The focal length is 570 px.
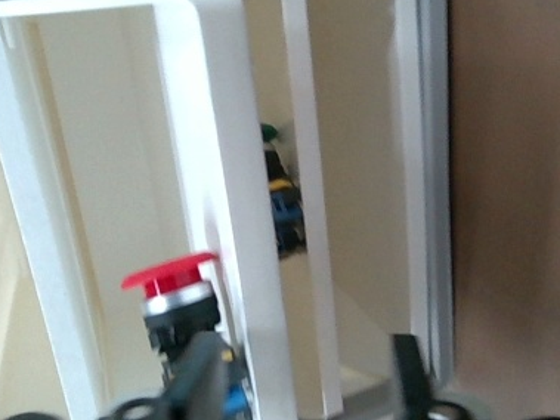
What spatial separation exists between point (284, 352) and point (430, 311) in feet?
0.681

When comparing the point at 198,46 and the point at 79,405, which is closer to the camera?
the point at 198,46

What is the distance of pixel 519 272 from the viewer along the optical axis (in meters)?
0.292

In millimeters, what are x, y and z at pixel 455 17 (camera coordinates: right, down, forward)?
(96, -105, 298)

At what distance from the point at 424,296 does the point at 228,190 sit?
0.232 meters

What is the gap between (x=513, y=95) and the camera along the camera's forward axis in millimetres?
267

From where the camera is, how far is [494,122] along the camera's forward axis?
0.286 metres

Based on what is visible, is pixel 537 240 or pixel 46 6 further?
pixel 537 240

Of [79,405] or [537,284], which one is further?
[79,405]

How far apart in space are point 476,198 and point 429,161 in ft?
0.114

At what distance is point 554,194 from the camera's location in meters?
0.255

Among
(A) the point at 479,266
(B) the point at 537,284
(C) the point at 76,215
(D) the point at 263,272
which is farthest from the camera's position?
(A) the point at 479,266

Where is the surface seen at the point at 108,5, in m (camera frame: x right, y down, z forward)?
(-0.072, -0.087, 0.244)

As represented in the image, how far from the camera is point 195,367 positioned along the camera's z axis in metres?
0.145

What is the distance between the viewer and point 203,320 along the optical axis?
22.7cm

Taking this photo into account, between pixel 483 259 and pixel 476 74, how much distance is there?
105 millimetres

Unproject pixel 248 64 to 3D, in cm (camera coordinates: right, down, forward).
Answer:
(-0.8, -3.9, 15.4)

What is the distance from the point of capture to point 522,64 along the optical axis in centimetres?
25.7

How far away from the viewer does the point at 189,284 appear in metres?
0.231

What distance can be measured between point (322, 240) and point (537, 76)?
0.452 ft

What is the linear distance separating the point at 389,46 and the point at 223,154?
201 mm

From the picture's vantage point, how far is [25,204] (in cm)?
26.5

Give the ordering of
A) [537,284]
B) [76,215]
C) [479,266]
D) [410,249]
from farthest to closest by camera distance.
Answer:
[410,249]
[479,266]
[76,215]
[537,284]
